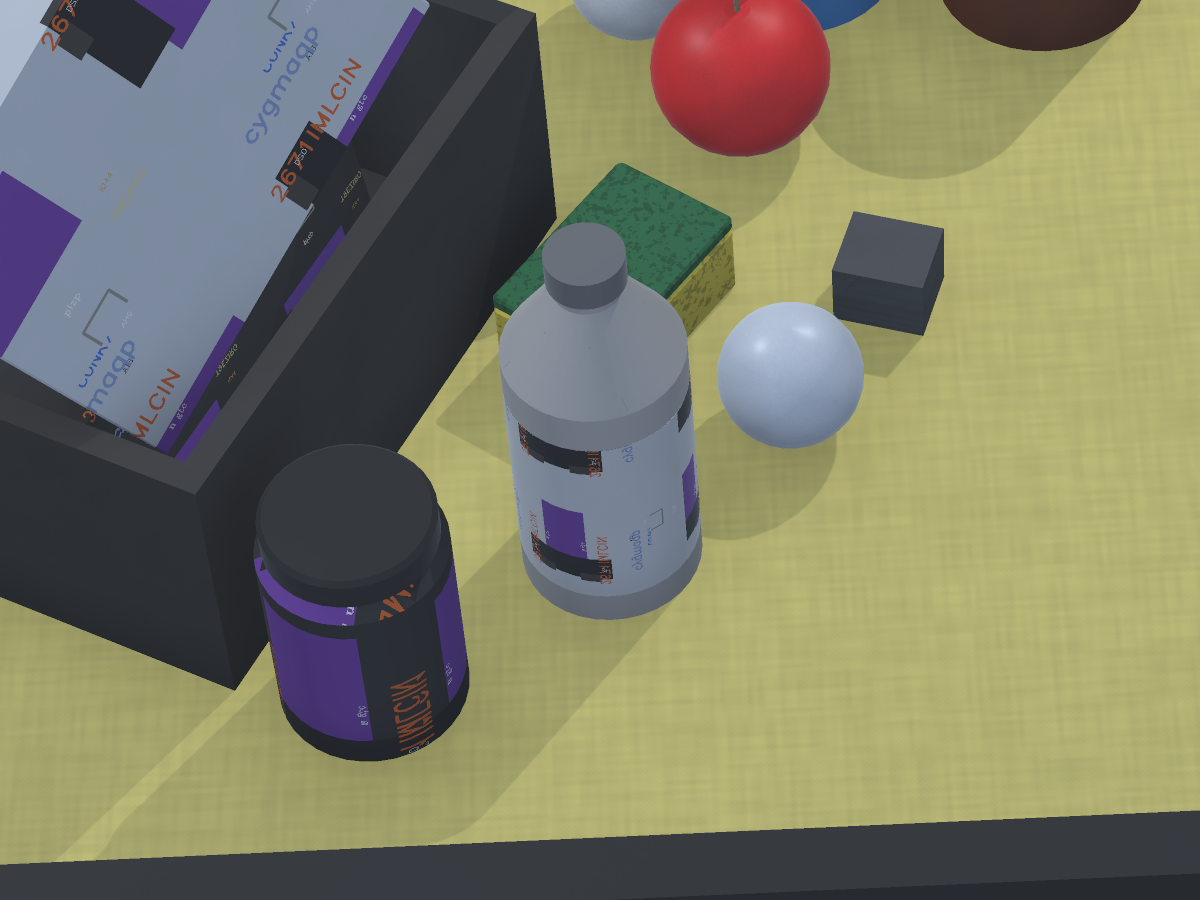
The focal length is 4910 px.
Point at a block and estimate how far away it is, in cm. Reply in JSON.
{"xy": [888, 273], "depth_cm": 192.2}
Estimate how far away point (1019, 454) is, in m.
1.899
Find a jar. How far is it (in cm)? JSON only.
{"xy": [361, 603], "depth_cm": 174.9}
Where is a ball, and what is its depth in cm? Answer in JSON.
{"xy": [790, 375], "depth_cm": 186.6}
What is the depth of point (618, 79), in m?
2.035
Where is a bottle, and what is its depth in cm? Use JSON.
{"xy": [601, 433], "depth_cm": 177.4}
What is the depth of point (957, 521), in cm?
188.1
